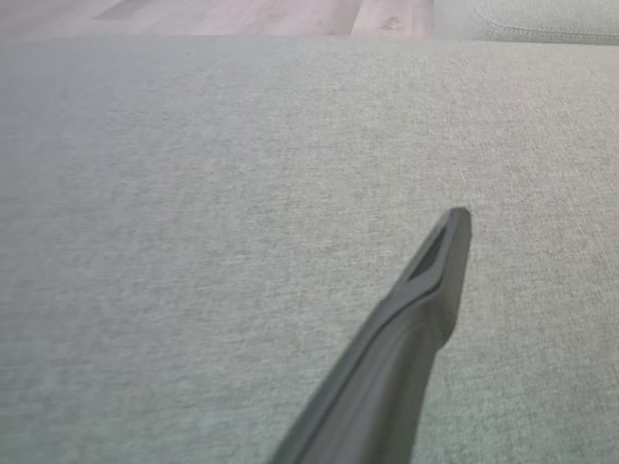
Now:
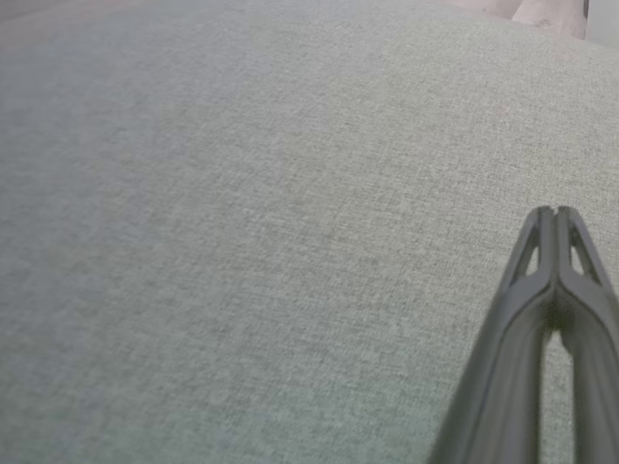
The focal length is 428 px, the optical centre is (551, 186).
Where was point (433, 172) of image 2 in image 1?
[106, 307]
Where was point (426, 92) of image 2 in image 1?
[117, 177]
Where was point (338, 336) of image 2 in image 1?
out of view
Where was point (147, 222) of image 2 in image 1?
out of view
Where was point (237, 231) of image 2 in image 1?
out of view
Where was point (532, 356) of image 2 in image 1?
on the gripper
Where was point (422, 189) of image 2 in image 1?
[85, 341]
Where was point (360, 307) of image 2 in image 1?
out of view
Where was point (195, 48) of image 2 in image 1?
out of view
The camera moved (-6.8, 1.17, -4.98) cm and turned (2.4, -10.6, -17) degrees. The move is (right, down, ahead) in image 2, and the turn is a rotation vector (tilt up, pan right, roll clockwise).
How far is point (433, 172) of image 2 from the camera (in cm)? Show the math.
Match in image 1: (106, 307)
Lens distortion: too large to triangulate
Depth ≈ 20.6 cm
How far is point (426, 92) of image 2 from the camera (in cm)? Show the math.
Match in image 1: (117, 177)
Lens distortion: too large to triangulate
Depth ≈ 25.7 cm
